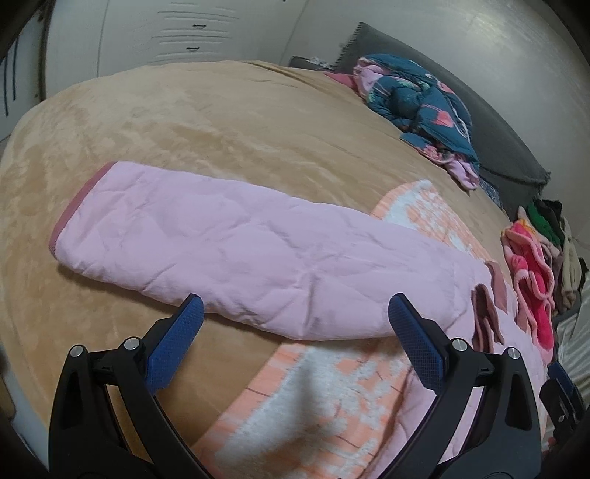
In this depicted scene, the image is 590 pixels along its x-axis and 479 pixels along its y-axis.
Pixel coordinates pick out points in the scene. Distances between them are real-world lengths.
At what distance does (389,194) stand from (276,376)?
15.07 inches

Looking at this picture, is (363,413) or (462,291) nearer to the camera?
(363,413)

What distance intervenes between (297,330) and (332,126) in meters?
0.562

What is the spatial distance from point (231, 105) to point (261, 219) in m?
0.372

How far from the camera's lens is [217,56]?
145.1 cm

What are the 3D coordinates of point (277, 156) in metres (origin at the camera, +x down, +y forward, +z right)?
(-0.131, 0.361, -0.028)

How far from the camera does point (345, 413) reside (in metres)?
0.143

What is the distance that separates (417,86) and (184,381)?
1.502m

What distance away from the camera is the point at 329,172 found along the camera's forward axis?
0.387 meters

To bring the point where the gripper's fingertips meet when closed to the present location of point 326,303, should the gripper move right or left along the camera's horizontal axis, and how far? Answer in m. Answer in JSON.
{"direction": "right", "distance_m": 0.026}

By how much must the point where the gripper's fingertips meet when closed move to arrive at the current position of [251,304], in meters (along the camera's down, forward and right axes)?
(0.016, 0.027, -0.031)

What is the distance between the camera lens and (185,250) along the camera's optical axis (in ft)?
0.529

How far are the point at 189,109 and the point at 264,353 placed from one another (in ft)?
1.463

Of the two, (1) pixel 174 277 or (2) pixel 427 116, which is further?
(2) pixel 427 116

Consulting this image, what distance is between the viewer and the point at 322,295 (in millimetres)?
180

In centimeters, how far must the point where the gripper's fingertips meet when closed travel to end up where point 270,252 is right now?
6.8

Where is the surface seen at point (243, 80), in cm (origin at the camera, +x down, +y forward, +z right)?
(-50.3, 60.3, -16.7)

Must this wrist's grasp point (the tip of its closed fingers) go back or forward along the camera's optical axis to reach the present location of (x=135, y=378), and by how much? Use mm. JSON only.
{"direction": "back", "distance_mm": 86}

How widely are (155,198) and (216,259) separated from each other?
9.5 cm

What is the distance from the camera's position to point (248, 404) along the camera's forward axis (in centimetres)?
12.9

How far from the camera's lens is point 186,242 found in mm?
166

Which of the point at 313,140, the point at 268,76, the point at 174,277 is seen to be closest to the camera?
the point at 174,277

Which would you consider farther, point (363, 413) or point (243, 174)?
point (243, 174)

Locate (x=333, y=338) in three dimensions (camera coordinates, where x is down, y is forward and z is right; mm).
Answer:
(85, 171, 32)

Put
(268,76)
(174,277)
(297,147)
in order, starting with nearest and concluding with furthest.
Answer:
1. (174,277)
2. (297,147)
3. (268,76)

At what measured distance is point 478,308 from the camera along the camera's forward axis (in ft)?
0.821

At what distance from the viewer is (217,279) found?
0.156 m
